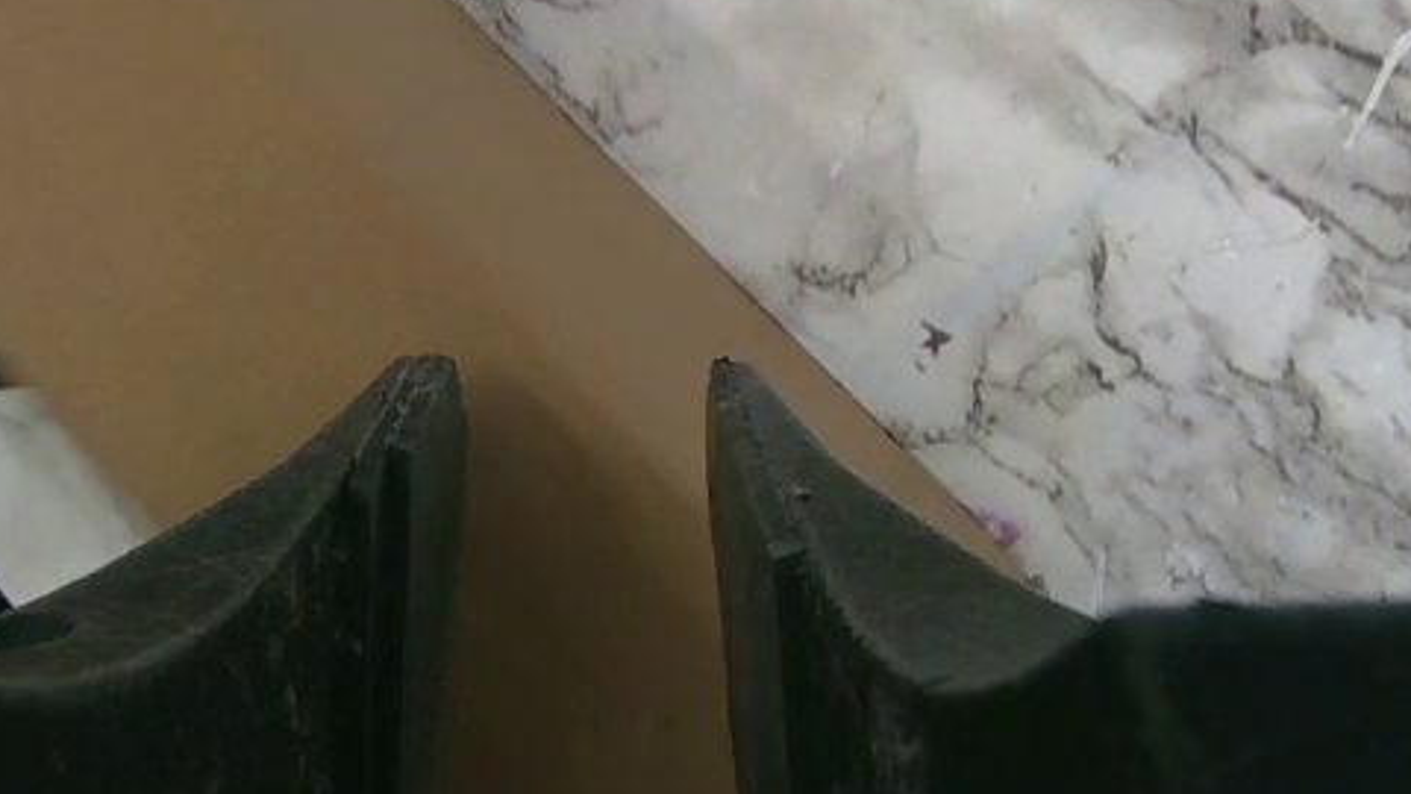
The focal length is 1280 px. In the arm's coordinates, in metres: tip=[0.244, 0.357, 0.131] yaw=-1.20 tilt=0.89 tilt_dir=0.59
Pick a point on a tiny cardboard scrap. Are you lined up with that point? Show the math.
Tiny cardboard scrap: at (216, 172)
Where the gripper would land if it went straight down: (690, 335)
Offset right in the picture ≈ -0.054 m
Offset up in the picture ≈ 0.025 m
Picture right, in the arm's axes = (cos(yaw), sin(yaw)) = (cos(-1.20), sin(-1.20)) = (0.362, -0.932)
Picture up, in the arm's axes = (-sin(yaw), cos(yaw)) = (0.932, 0.362)
Move = offset right × picture right + offset up × picture up = -0.054 × (0.362, -0.932) + 0.025 × (0.932, 0.362) = (0.004, 0.059) m
Target = tip + move = (0.244, 0.357) + (0.004, 0.059) = (0.248, 0.416) m
Length of the move = √(0.004² + 0.059²) = 0.059 m
Lined up (within 0.02 m)? 0.059 ≥ 0.02, so no
